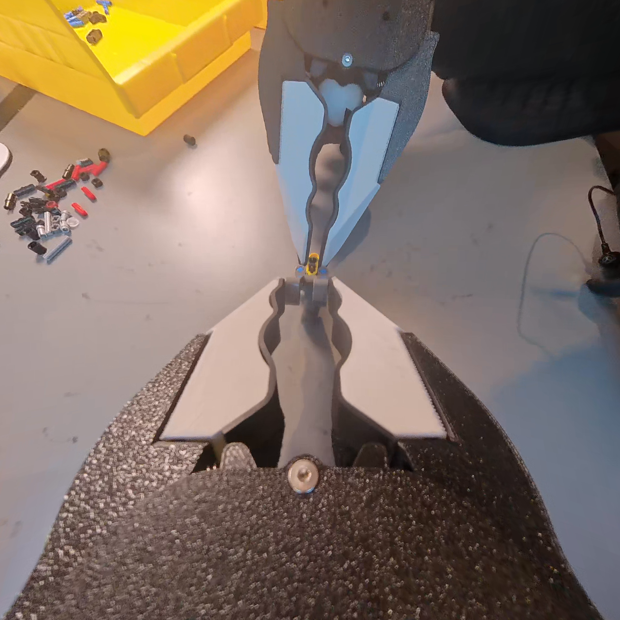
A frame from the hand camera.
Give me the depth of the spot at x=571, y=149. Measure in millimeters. 241 mm
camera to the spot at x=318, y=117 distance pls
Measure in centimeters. 14.8 cm
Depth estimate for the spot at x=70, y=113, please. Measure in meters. 0.281 m
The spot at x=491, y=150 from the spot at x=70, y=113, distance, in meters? 0.429 m
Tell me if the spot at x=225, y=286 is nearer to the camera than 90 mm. Nope
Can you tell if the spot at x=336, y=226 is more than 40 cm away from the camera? Nope
